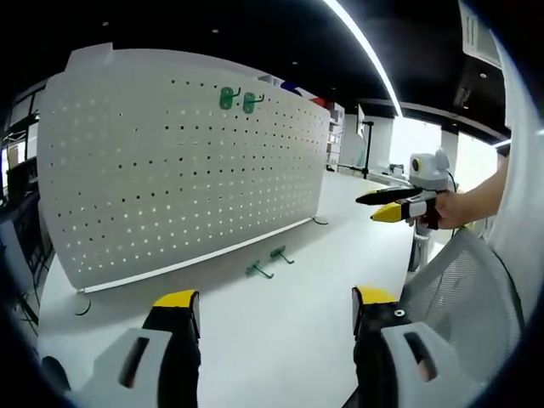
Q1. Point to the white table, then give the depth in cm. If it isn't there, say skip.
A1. x=281, y=341, 19.5 centimetres

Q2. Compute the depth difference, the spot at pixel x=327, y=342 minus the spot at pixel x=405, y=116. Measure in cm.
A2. -371.8

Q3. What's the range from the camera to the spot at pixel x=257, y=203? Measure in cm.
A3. 41.1

